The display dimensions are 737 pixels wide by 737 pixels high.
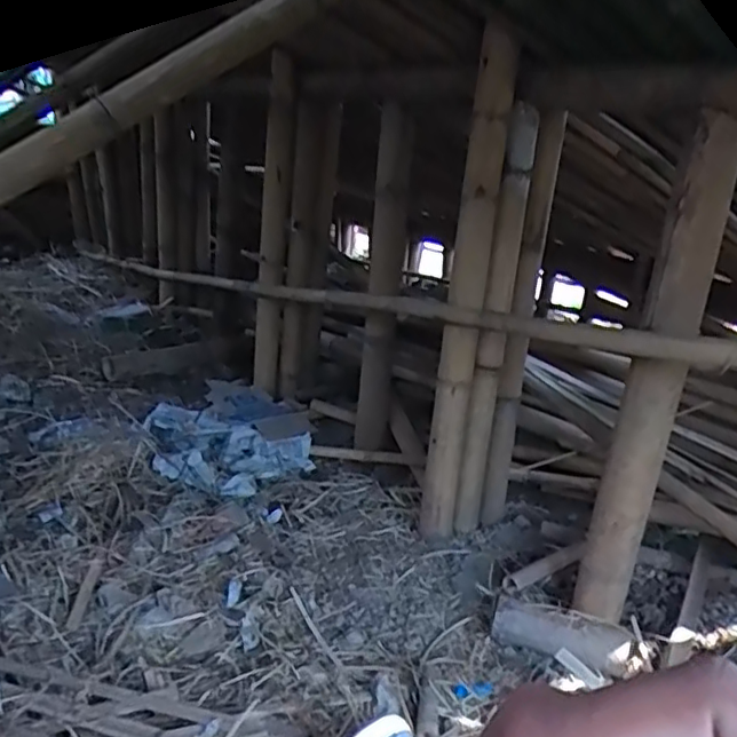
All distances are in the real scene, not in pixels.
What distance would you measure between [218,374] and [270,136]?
832mm

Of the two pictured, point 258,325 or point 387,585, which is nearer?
point 387,585

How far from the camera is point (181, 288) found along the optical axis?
2.718m

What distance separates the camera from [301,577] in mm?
1509

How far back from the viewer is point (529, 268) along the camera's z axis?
5.249ft

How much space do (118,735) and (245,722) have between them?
18.5cm

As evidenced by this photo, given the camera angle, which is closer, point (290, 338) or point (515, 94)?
point (515, 94)

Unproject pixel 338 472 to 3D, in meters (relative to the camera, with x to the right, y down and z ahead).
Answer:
(-0.086, 0.295, 1.937)

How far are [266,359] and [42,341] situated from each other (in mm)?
765

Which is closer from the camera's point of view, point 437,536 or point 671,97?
point 671,97

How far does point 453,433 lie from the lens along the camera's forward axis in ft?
5.329

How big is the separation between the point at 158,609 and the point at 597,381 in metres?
1.197

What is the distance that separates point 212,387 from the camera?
2.224 metres

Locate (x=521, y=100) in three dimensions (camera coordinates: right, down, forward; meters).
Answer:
(0.316, -0.554, 1.406)

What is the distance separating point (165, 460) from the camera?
68.88 inches

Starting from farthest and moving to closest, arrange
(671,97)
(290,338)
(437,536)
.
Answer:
(290,338) > (437,536) > (671,97)

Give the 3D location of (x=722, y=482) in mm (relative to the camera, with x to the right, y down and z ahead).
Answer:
(847, 272, 1628)

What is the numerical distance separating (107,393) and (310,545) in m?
0.903

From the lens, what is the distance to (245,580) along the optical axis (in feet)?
4.726

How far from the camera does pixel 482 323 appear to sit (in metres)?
1.408

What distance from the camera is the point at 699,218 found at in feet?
3.900

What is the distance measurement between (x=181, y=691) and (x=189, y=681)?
31mm

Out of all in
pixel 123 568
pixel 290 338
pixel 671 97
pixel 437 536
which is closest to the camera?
pixel 671 97
